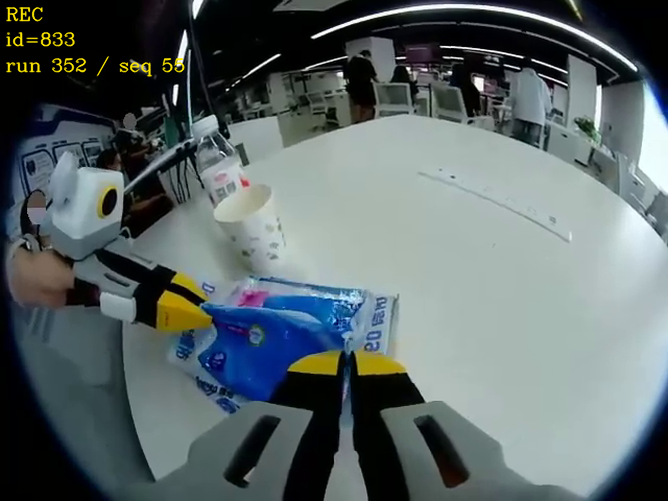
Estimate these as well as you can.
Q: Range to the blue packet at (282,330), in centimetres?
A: approximately 13.7 centimetres
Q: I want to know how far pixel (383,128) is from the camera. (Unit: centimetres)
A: approximately 65.4 centimetres
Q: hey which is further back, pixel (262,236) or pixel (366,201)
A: pixel (366,201)
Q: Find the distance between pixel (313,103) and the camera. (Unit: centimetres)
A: approximately 392.5 centimetres
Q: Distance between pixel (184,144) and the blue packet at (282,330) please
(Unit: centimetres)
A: approximately 50.9 centimetres
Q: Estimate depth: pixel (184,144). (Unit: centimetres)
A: approximately 36.9 centimetres
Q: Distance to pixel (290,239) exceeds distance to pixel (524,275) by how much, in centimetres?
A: approximately 9.4 centimetres
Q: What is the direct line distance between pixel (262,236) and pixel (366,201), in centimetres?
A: approximately 16.7 centimetres
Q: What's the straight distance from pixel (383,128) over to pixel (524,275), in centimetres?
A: approximately 65.4 centimetres
